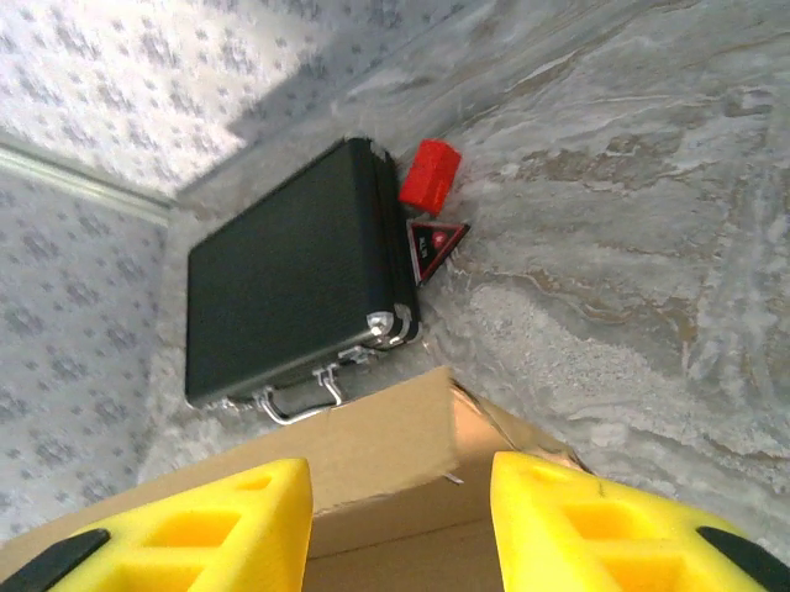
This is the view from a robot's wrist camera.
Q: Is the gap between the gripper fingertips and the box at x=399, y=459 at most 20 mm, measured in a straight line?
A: no
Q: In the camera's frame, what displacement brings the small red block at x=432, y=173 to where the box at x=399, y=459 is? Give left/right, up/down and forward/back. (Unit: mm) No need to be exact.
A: 31 mm to the left, then 154 mm down, then 296 mm back
